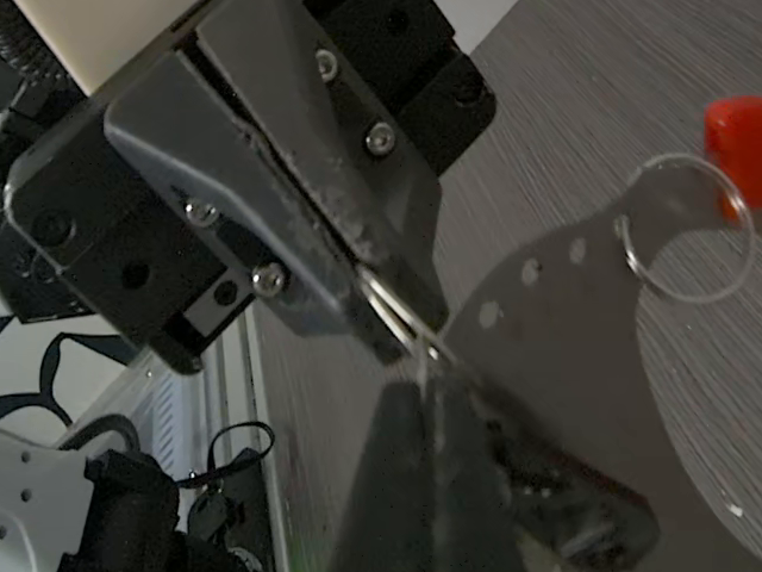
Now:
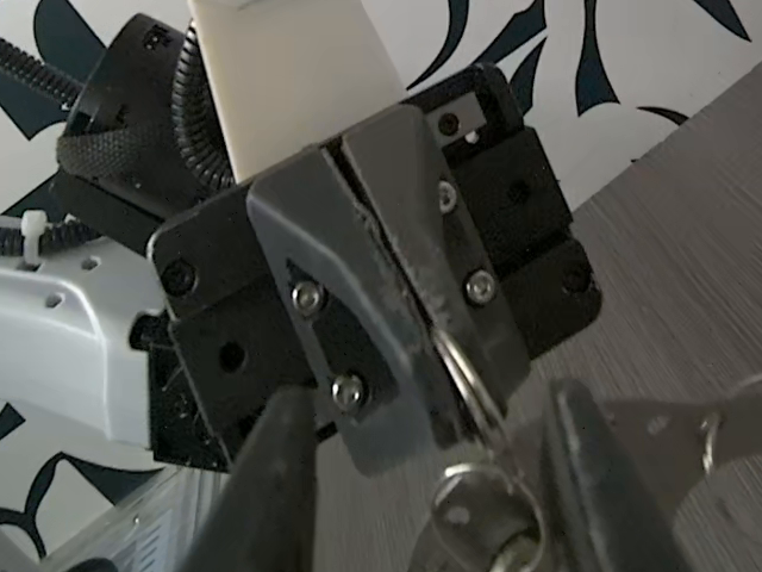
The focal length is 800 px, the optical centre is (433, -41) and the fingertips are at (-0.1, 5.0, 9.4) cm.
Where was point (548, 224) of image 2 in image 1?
[430, 43]
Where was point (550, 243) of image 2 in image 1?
[438, 62]
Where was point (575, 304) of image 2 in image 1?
[473, 112]
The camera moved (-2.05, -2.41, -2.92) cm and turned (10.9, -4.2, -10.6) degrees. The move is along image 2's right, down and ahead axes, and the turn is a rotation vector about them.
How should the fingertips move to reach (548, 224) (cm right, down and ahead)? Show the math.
Match in image 1: (430, 43)
Lens distortion: small, but non-square pixels can throw off triangulation
Estimated depth ~ 21.2 cm
Right of the camera ~ 3.1 cm
Down from the camera ~ 6.6 cm
From the fingertips = (right, down, depth) - fingertips = (3.1, 6.6, 21.2) - (-0.1, 5.0, 9.4) = (3.2, 1.6, 11.8) cm
Between the fingers? no
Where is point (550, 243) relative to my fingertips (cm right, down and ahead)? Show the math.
Match in image 1: (438, 62)
Lens distortion: small, but non-square pixels can throw off triangulation
Estimated depth ~ 20.9 cm
Right of the camera ~ 3.1 cm
Down from the camera ~ 7.0 cm
From the fingertips = (right, down, depth) - fingertips = (3.1, 7.0, 20.9) - (-0.1, 5.0, 9.4) = (3.2, 2.0, 11.5) cm
Between the fingers? no
